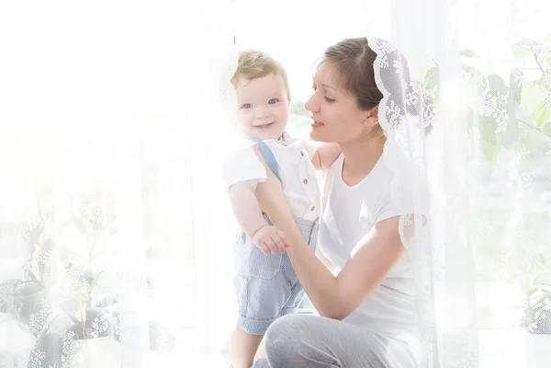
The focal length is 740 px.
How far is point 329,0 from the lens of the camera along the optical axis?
215 centimetres

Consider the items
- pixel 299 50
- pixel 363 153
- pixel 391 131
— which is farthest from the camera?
pixel 299 50

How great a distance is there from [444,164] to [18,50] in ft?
3.68

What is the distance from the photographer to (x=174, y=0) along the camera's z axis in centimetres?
187

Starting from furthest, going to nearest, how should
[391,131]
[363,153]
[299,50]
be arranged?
[299,50] → [363,153] → [391,131]

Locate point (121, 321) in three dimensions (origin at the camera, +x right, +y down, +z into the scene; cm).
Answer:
(-39, 35, 187)

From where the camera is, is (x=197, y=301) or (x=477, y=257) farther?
(x=197, y=301)

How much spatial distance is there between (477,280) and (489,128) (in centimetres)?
32

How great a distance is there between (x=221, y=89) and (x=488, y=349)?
33.8 inches

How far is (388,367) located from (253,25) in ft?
3.43

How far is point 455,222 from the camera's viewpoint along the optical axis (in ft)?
5.00

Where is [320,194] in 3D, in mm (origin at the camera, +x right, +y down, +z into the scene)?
(116, 27, 1894)

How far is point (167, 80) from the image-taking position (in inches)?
74.4

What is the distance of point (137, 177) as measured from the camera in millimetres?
1856

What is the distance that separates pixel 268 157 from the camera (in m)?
1.79

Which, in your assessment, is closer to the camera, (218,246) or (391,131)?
(391,131)

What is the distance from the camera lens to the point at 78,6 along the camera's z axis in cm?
186

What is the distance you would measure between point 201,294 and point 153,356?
0.67ft

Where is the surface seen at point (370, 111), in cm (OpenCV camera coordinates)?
(22, -17, 172)

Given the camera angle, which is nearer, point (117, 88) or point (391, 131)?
point (391, 131)

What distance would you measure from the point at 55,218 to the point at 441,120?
100 cm

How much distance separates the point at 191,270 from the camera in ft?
6.48

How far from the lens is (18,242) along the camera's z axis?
192cm
